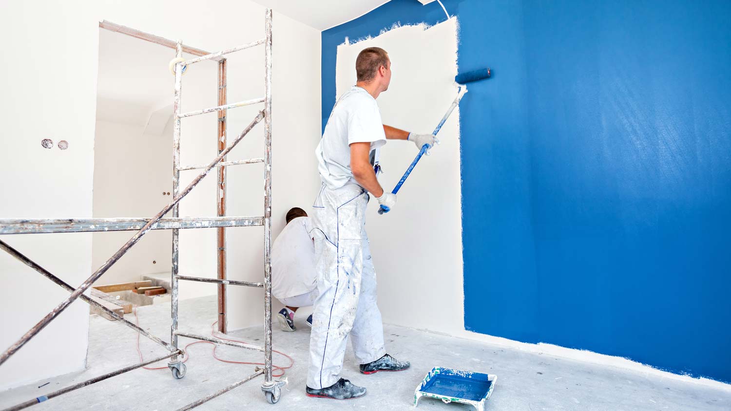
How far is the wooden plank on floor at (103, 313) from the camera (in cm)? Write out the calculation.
Endpoints: (91, 305), (121, 316)
Actual size ≈ 24.4 cm
Size in the image = √((121 - 91)² + (316 - 305)²) = 32 px
Focal length ≈ 410 px
Depth = focal length × actual size / size in the image = 410 × 24.4 / 32 = 312.6 cm
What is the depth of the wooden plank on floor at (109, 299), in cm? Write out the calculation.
Endpoints: (90, 291), (132, 310)
Actual size ≈ 35.8 cm
Size in the image = √((132 - 90)² + (310 - 291)²) = 46 px
Depth = focal length × actual size / size in the image = 410 × 35.8 / 46 = 319.1 cm
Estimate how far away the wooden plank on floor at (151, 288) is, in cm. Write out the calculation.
Endpoints: (133, 291), (165, 289)
Actual size ≈ 37.0 cm
Size in the image = √((165 - 133)² + (291 - 289)²) = 32 px
Depth = focal length × actual size / size in the image = 410 × 37.0 / 32 = 474.1 cm
